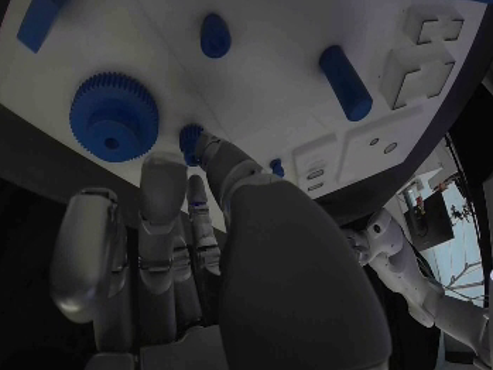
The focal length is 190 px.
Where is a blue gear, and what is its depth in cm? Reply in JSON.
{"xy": [112, 115], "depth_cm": 9.2}
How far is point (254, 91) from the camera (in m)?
0.110
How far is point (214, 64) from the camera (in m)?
0.089
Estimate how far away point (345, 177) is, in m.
0.266
